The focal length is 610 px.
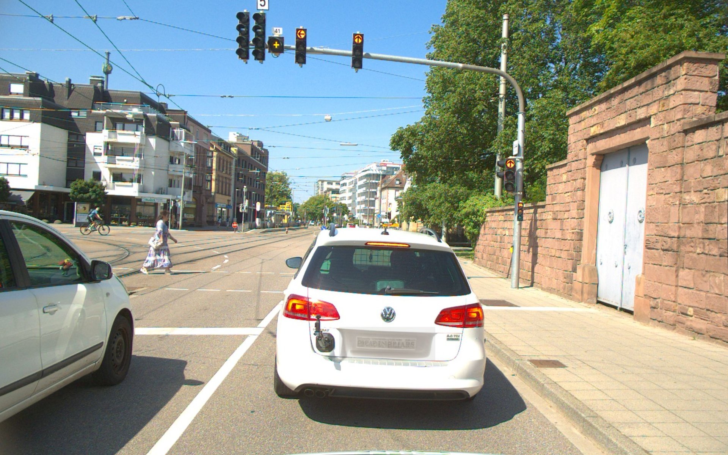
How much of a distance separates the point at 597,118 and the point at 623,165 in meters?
1.16

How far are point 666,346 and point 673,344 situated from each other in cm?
22

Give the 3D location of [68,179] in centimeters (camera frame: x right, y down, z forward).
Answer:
(-3470, -483, 7050)

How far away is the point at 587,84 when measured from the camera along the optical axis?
934 inches

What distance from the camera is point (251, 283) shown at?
14.4 meters

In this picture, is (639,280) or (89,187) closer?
(639,280)

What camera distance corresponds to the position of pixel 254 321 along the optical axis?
9.04 meters

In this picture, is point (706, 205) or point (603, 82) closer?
point (706, 205)

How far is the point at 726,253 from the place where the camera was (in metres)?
7.83

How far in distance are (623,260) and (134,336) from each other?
886 centimetres

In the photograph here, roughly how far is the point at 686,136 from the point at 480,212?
1351 cm

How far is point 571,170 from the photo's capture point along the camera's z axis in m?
13.5

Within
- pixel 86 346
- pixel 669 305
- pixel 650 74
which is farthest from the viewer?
pixel 650 74

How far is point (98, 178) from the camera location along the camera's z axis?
241 feet

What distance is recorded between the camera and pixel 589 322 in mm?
9434

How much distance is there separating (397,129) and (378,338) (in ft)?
82.3

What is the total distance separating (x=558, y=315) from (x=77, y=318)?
25.6ft

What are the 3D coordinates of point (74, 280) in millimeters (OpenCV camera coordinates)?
(-2332, 423, 4824)

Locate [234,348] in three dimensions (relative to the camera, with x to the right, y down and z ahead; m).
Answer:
(-1.57, 1.38, 7.11)

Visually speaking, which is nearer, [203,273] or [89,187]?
[203,273]

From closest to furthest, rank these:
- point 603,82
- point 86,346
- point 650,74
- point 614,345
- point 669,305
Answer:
point 86,346
point 614,345
point 669,305
point 650,74
point 603,82

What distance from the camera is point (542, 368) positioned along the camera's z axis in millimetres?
6266

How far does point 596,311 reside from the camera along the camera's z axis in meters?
11.1
